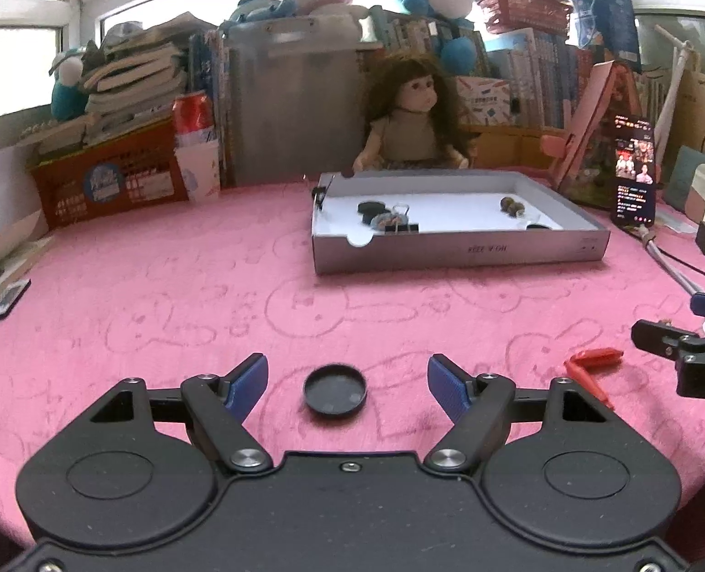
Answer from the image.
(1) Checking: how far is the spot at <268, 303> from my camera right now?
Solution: 0.255 m, roughly.
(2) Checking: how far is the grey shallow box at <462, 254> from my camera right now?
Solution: 0.280 m, roughly.
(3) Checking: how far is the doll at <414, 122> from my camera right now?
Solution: 0.483 m, roughly.
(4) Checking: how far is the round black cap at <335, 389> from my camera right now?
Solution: 0.175 m, roughly.
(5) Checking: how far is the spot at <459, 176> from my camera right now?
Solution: 0.468 m, roughly.
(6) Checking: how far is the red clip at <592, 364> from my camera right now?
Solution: 0.171 m, roughly.
